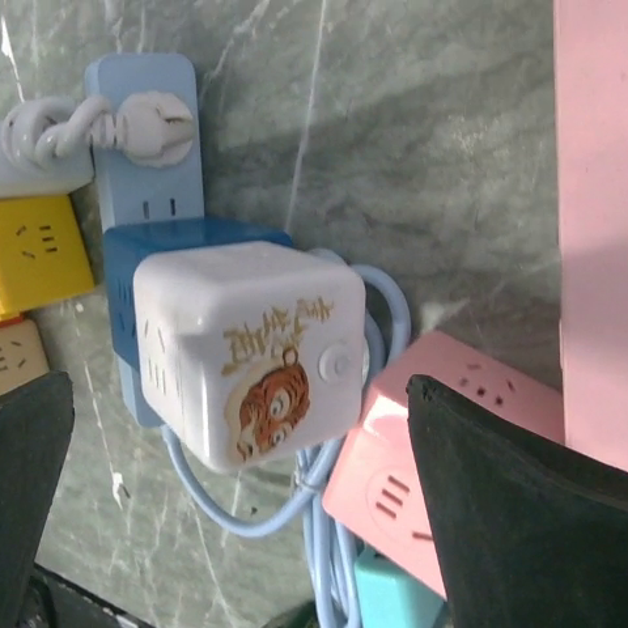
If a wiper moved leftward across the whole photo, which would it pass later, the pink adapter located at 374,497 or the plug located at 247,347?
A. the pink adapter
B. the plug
B
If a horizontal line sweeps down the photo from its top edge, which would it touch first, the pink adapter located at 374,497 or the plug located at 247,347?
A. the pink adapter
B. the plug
B
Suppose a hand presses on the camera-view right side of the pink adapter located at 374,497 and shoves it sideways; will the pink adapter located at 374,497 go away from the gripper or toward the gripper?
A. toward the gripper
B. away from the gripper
A
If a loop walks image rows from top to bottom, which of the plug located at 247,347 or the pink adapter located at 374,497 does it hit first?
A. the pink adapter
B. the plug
B
